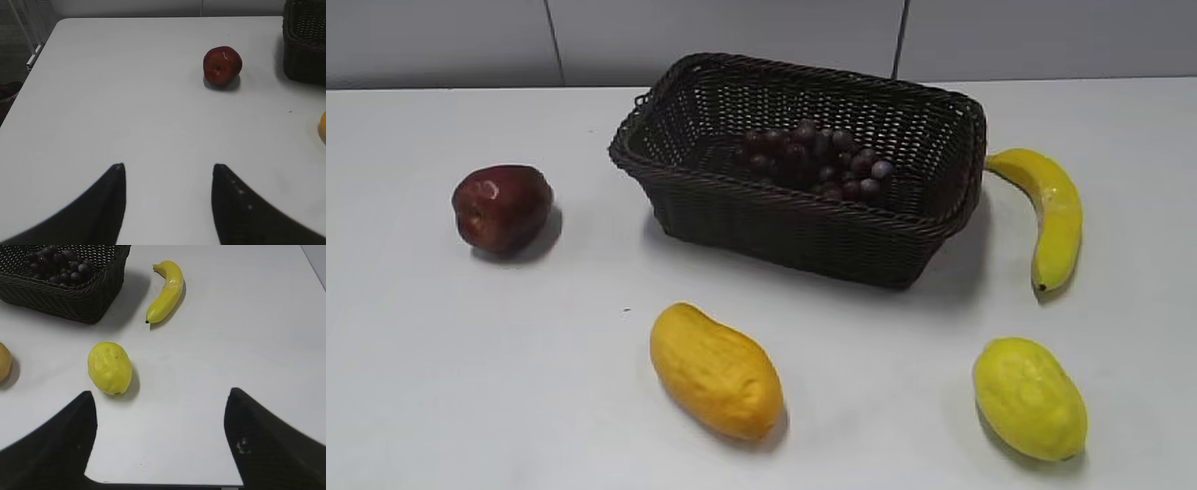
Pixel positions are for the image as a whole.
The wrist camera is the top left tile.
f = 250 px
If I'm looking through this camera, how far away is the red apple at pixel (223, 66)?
Around 0.458 meters
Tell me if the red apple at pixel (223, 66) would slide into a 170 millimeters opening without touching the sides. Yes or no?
Yes
